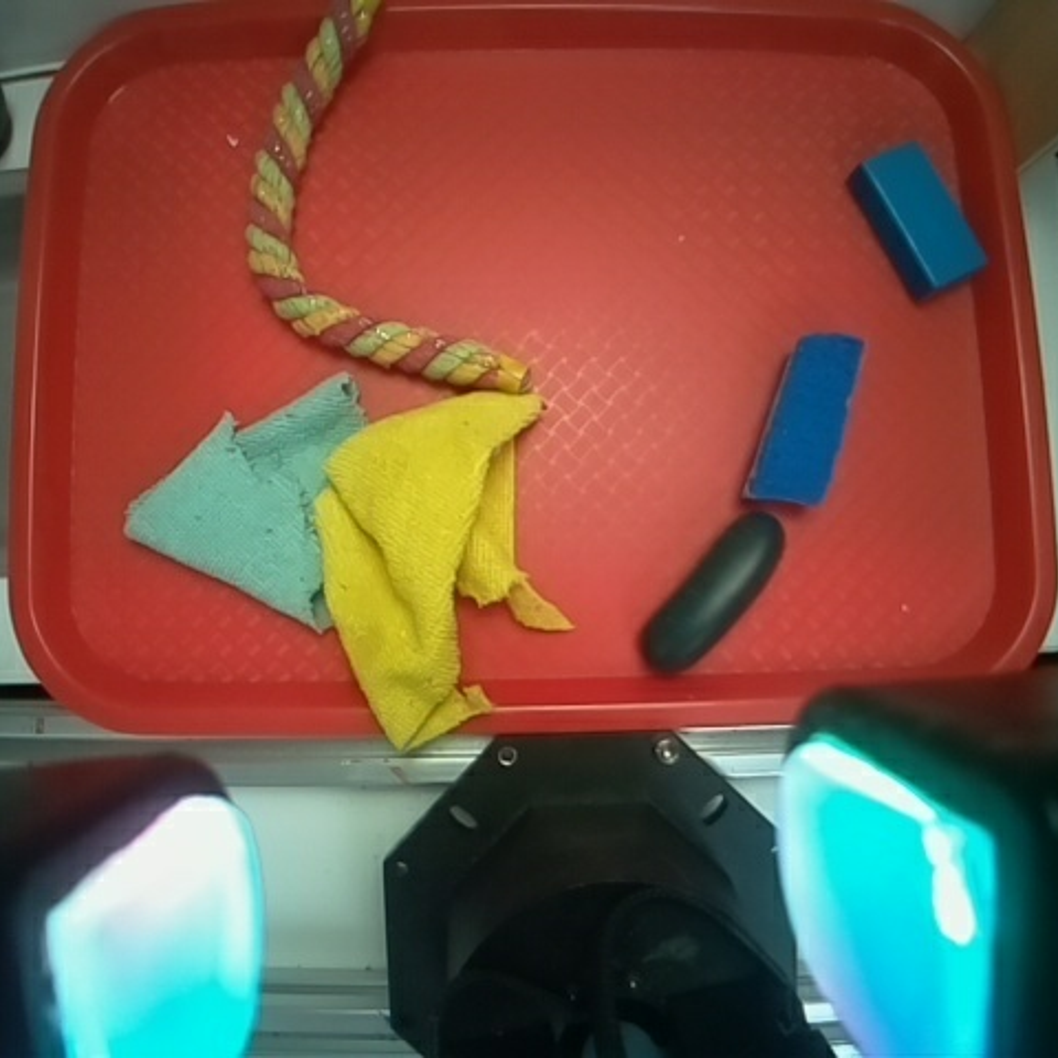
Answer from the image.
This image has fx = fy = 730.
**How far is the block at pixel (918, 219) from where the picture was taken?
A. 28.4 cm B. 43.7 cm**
A

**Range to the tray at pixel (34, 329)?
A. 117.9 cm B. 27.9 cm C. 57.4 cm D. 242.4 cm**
B

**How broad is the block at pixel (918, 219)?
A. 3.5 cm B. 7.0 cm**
A

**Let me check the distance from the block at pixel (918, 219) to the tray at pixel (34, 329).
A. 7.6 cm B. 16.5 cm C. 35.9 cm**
C

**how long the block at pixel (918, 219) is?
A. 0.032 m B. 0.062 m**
B

